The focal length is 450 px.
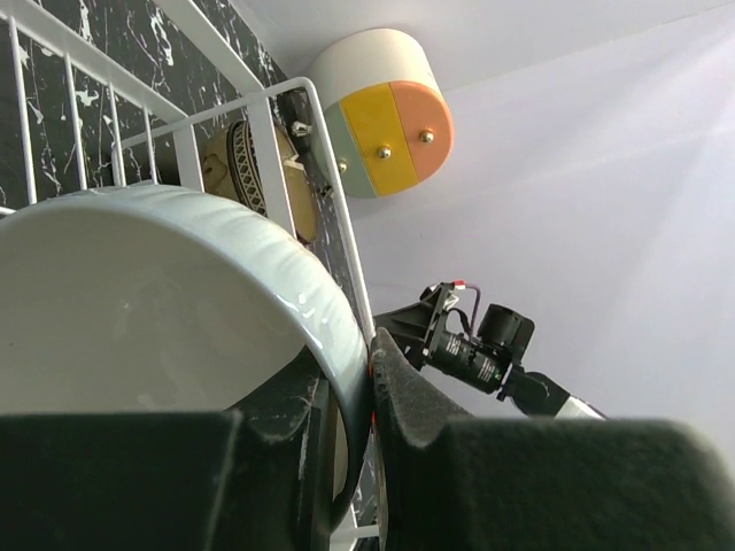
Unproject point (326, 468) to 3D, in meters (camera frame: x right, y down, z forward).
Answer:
(-0.007, 0.043, 0.102)

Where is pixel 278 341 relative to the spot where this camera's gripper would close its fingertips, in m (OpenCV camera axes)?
(-0.024, 0.001, -0.005)

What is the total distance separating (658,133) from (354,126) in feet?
1.953

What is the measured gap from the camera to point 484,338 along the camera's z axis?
0.636 meters

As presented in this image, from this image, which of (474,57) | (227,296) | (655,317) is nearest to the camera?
(227,296)

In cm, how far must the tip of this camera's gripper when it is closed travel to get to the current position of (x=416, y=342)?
44.7

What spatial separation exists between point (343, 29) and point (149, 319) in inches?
28.39

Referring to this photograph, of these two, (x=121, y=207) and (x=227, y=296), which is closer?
(x=121, y=207)

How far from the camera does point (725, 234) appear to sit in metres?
0.794

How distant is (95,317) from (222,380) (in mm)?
45

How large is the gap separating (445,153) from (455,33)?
223 mm

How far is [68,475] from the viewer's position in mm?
31

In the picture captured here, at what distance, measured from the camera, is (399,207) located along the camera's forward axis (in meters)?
0.947

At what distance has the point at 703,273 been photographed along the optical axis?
2.613 ft

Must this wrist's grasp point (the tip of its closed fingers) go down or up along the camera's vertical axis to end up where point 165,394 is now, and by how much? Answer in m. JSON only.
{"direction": "down", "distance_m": 0.021}

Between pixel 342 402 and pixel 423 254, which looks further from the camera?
pixel 423 254

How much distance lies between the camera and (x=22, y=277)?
125 mm

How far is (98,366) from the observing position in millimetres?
148

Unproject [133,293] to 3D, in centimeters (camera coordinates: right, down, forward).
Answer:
(-7.1, 0.5, 14.1)

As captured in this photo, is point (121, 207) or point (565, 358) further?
point (565, 358)

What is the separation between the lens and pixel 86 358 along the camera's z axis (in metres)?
0.146

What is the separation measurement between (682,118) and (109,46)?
3.139 ft

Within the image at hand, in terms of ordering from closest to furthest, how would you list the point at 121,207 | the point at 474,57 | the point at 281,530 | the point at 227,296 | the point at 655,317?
the point at 281,530, the point at 121,207, the point at 227,296, the point at 655,317, the point at 474,57

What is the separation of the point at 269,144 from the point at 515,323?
18.69 inches

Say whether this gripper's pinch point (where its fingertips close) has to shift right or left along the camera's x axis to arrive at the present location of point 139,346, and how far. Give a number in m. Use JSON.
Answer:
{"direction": "left", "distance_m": 0.072}

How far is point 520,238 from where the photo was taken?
2.914 ft

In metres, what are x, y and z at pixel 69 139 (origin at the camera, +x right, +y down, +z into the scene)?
(-0.167, -0.080, 0.256)
